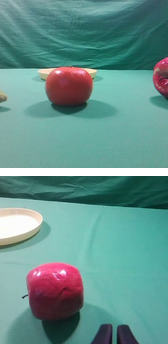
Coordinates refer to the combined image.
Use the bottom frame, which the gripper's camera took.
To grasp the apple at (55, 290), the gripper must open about 6.7 centimeters.
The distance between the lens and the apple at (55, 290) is 25.9 centimeters.
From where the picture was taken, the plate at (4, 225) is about 53.5 centimeters away.
